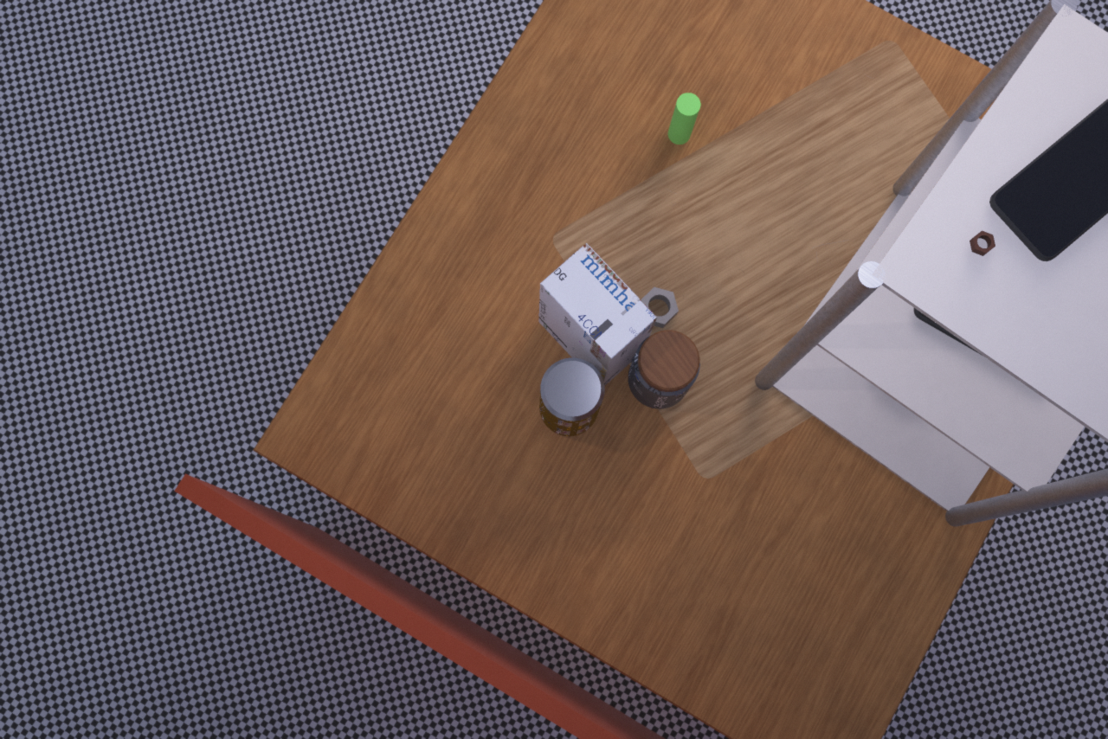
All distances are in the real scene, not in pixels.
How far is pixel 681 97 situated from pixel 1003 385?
469 mm

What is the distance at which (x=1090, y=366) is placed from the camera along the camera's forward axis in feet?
3.16

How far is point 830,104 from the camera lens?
1.48m

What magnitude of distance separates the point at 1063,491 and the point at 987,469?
1.033ft

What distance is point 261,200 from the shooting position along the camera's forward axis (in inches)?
84.97

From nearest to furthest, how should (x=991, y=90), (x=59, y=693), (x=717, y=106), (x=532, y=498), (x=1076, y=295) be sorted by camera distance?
(x=1076, y=295) → (x=991, y=90) → (x=532, y=498) → (x=717, y=106) → (x=59, y=693)

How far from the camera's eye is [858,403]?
4.624 ft

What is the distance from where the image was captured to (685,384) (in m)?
1.30

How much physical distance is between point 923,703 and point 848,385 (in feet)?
2.76

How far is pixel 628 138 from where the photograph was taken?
57.90 inches

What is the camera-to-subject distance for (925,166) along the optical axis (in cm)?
136.4

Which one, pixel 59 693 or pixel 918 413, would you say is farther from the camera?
pixel 59 693

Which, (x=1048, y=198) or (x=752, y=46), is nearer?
(x=1048, y=198)

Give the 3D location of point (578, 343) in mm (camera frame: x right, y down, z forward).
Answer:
(26, -27, 1327)

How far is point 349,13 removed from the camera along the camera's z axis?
222.7 centimetres

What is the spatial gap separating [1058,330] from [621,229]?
587mm

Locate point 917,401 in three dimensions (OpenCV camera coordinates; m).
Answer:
(0.342, 0.030, 1.184)
